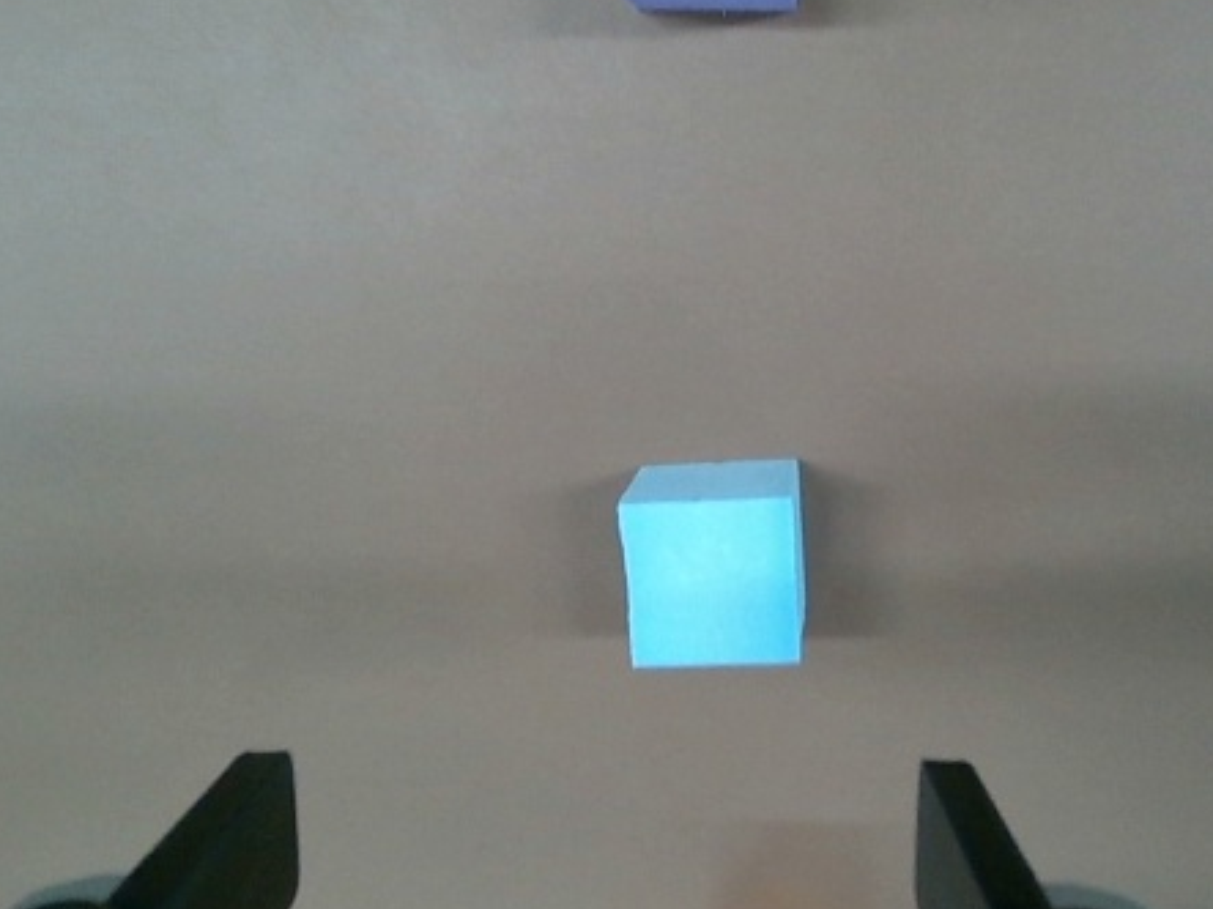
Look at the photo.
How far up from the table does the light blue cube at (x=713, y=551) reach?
roughly 6.2 cm

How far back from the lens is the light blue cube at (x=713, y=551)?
roughly 36.2 cm

